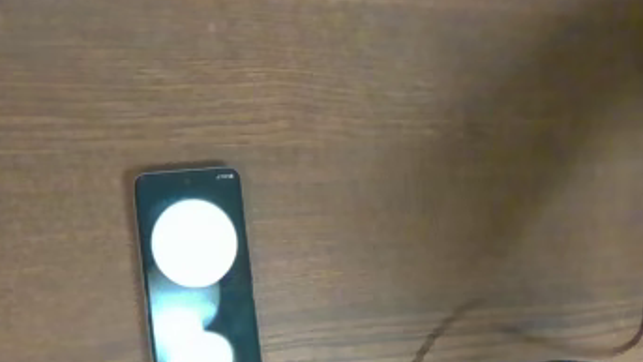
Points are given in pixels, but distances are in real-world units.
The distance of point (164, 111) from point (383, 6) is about 194 mm.
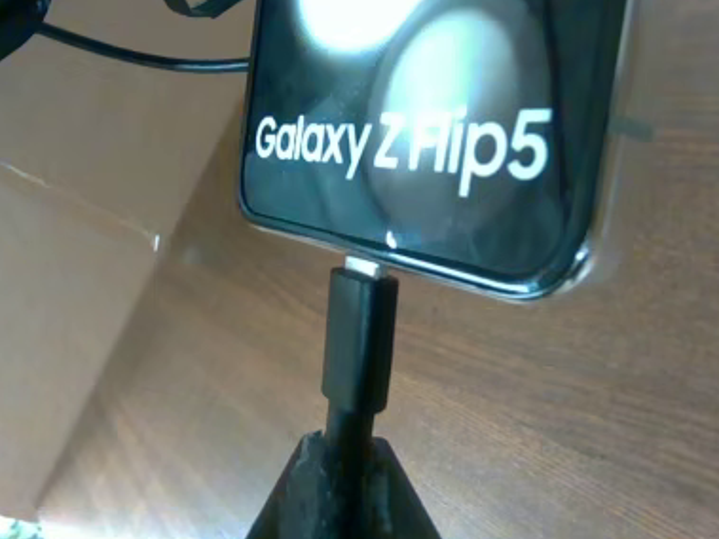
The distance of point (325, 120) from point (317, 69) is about 8 mm.
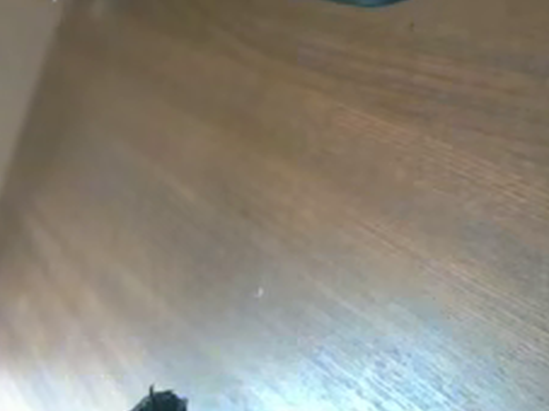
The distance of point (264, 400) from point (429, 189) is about 155 mm.
